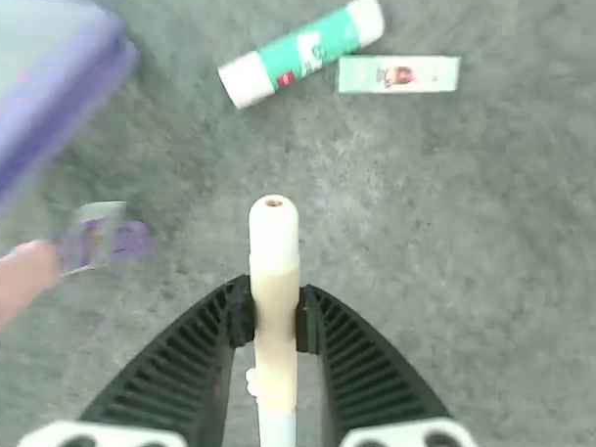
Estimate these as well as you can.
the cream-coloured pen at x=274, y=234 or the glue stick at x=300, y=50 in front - the cream-coloured pen
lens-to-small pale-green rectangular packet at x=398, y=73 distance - 0.215 meters
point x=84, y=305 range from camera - 0.256 meters
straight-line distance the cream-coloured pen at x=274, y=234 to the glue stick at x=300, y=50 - 0.126 meters
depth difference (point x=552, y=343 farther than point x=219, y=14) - 0.045 meters
